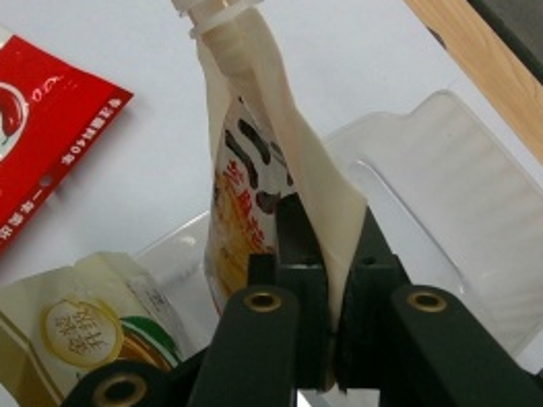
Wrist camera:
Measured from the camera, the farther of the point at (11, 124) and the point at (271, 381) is the point at (11, 124).
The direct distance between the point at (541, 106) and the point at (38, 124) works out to 42cm.
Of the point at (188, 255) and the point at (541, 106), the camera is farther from the point at (541, 106).
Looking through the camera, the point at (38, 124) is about 29cm away.
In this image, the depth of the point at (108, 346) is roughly 13cm.
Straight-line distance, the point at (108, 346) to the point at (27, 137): 20cm.
